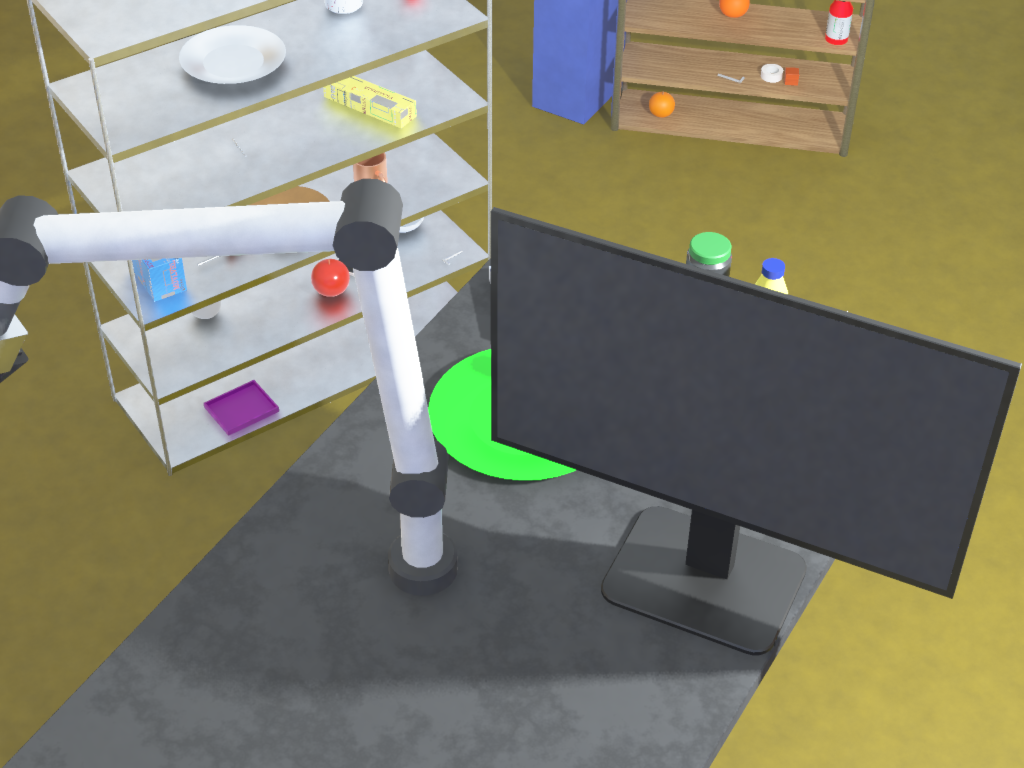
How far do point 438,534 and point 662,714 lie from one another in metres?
0.337

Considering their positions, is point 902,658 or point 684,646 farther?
point 902,658

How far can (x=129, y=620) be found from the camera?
3.082 metres

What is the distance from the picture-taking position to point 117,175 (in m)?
3.087

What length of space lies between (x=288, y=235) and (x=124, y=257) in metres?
0.177

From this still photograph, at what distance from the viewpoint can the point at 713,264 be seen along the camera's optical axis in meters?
2.323

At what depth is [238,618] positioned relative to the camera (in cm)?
203.7

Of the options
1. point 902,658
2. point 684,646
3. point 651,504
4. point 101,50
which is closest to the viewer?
point 684,646

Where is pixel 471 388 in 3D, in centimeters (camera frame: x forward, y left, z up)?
(231.7, 5.5, -0.6)

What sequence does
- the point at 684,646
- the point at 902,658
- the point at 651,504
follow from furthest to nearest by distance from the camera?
the point at 902,658 > the point at 651,504 > the point at 684,646

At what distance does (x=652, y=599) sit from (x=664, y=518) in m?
0.133

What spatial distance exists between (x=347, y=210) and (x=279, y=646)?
0.586 meters

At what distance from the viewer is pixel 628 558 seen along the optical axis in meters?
2.097

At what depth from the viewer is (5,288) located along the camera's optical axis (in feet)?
5.823

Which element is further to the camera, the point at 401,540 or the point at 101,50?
the point at 101,50

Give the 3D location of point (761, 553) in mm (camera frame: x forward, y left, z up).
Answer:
(2105, -309, -210)

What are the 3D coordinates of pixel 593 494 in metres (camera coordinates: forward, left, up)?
(2.187, -0.105, -0.142)

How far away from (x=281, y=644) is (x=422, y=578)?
0.184 meters

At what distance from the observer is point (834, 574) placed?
317.3cm

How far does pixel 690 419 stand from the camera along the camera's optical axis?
191.0 centimetres

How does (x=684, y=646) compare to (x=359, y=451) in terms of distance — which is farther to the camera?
(x=359, y=451)

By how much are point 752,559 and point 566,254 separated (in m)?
0.504

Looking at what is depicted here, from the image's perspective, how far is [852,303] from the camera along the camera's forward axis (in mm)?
3732
